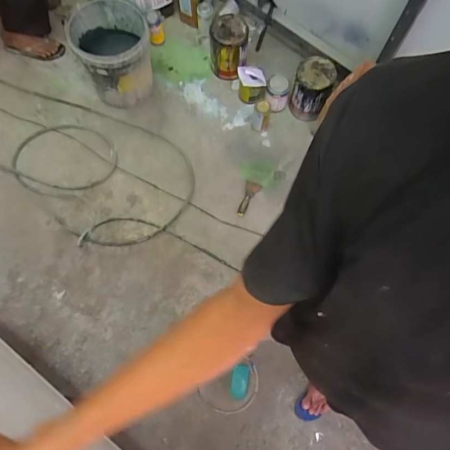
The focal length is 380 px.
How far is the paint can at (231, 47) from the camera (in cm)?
169.3
